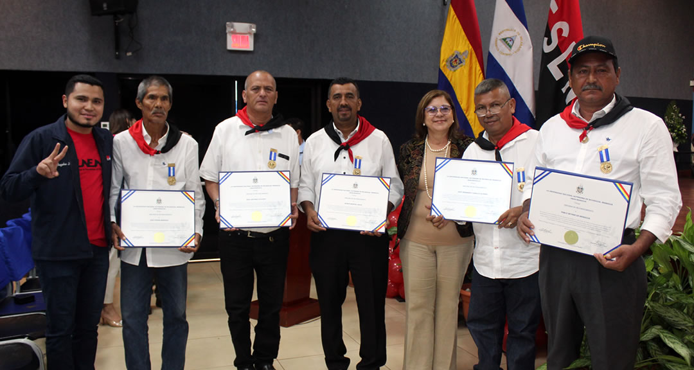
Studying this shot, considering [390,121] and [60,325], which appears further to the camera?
[390,121]

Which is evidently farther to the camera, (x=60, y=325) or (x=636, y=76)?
(x=636, y=76)

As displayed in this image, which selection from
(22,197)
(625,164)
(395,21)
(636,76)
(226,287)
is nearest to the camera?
(625,164)

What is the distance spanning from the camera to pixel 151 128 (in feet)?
8.52

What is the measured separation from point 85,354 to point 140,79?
408 centimetres

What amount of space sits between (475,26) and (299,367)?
3255mm

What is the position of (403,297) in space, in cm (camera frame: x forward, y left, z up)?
(476, -53, -105)

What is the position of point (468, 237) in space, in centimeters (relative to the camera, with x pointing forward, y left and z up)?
(269, -65, -28)

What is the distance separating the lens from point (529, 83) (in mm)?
4219

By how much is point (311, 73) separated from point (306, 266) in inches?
113

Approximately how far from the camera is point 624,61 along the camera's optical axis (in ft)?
25.9

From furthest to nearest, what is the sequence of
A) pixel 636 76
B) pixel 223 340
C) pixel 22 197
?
pixel 636 76, pixel 223 340, pixel 22 197

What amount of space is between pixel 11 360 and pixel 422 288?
6.91 feet

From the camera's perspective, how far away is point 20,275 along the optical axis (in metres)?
3.08

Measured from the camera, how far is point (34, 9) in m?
5.36

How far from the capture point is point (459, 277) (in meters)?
2.70

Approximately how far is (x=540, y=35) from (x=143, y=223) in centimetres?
630

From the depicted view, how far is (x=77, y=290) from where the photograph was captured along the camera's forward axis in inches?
97.6

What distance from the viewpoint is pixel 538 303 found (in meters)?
2.43

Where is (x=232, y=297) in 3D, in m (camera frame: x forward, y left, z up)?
(2.91, 0.66, -0.65)

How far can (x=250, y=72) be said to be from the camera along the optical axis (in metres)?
5.98

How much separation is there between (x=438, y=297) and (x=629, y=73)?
7.01m

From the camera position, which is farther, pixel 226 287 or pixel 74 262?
pixel 226 287
